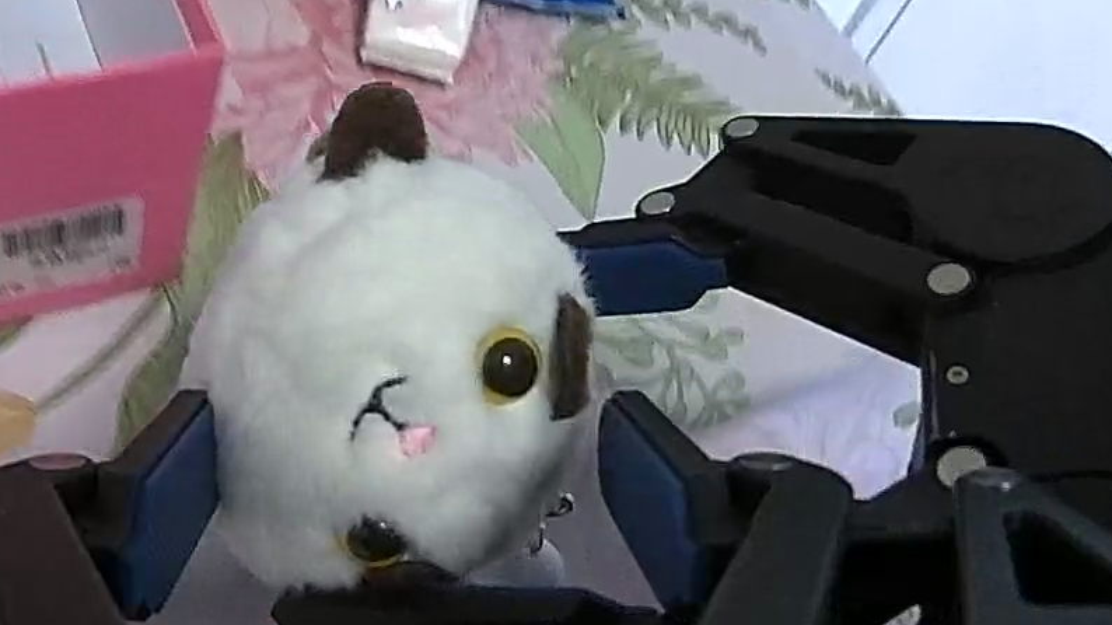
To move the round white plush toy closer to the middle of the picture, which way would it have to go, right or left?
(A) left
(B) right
(B) right
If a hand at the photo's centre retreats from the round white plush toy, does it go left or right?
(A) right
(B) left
(A) right
